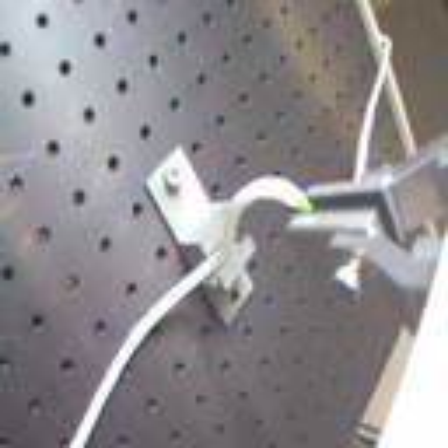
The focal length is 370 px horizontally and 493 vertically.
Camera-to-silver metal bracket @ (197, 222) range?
approximately 22.0 cm
